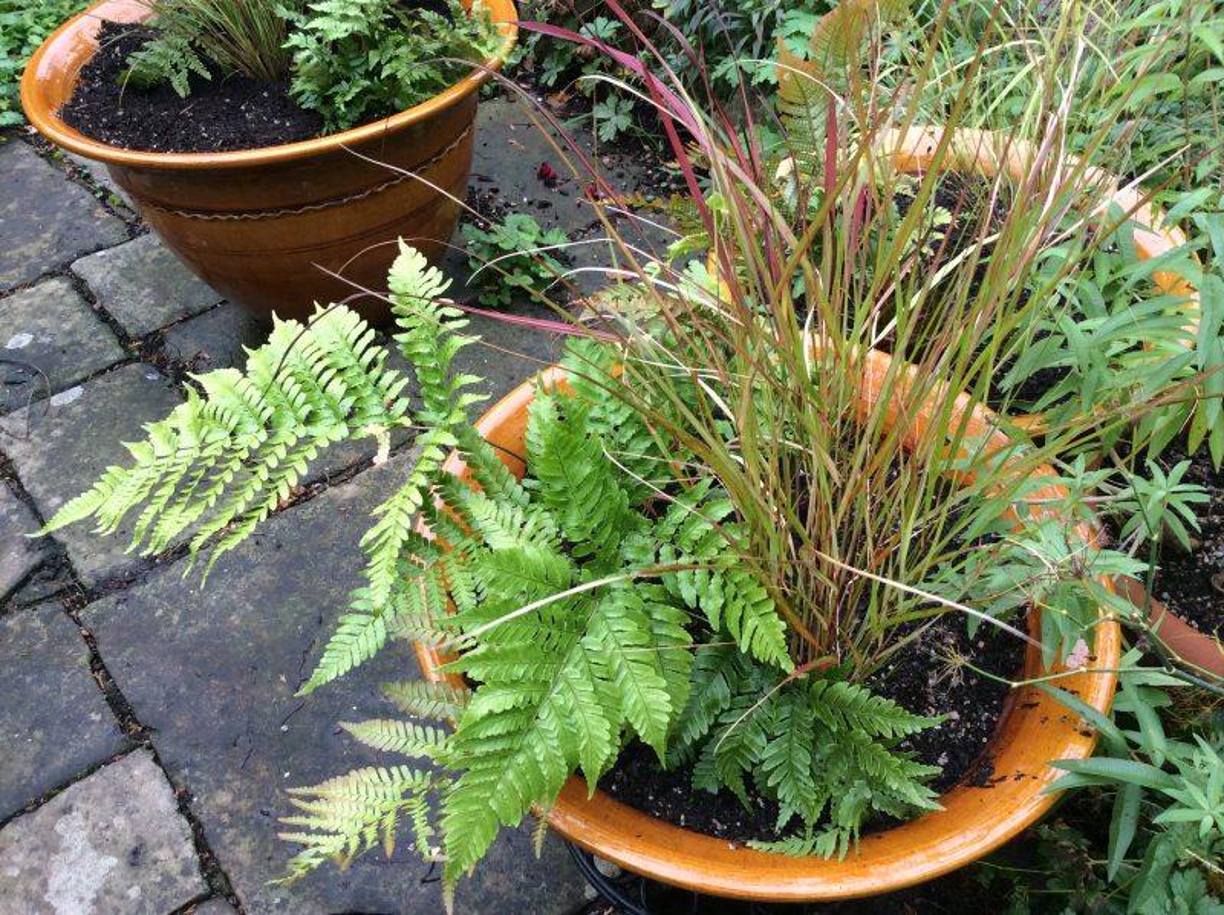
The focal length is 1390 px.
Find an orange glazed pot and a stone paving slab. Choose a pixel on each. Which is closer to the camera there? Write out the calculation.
Orange glazed pot: pixel (888, 848), depth ≈ 82.8 cm
Stone paving slab: pixel (144, 285), depth ≈ 165.4 cm
Compare the depths: 82.8 < 165.4
Answer: orange glazed pot
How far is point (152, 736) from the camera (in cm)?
121.8
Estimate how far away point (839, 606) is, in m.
0.88
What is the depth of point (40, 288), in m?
1.65
